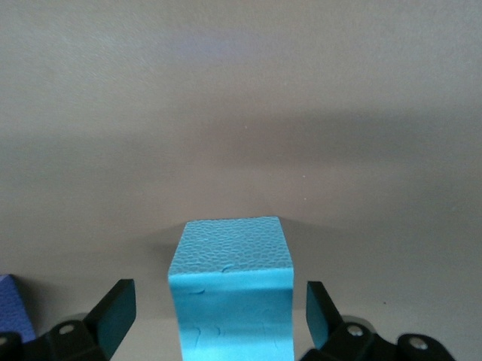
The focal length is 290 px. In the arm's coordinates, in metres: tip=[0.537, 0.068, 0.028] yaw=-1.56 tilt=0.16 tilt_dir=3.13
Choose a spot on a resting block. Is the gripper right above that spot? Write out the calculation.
Resting block: pixel (231, 274)
Going straight down, the gripper lands at: (223, 287)
Error right in the picture ≈ 0.005 m
Error up in the picture ≈ 0.023 m
Picture right, in the arm's axes = (cos(yaw), sin(yaw)) = (cos(-1.56), sin(-1.56)) = (0.011, -1.000)
Picture up, in the arm's axes = (-sin(yaw), cos(yaw)) = (1.000, 0.011)
Move = error right × picture right + error up × picture up = 0.005 × (0.011, -1.000) + 0.023 × (1.000, 0.011) = (0.023, -0.005) m
Goal = tip + move = (0.537, 0.068) + (0.023, -0.005) = (0.560, 0.063) m
Distance to move = √(0.023² + (-0.005)²) = 0.024 m
Lined up (within 0.02 m)? 0.024 ≥ 0.02, so no
